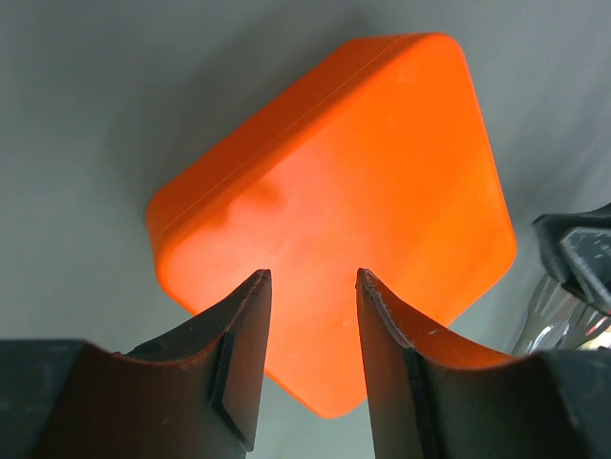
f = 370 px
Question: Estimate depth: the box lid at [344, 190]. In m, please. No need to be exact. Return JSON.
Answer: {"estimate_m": 0.19}

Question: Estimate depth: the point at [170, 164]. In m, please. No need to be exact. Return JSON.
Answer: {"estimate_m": 0.21}

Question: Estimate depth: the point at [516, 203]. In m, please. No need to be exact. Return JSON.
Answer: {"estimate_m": 0.36}

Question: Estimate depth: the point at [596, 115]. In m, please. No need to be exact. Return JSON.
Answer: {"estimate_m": 0.36}

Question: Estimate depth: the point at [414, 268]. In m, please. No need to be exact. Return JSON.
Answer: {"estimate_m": 0.23}

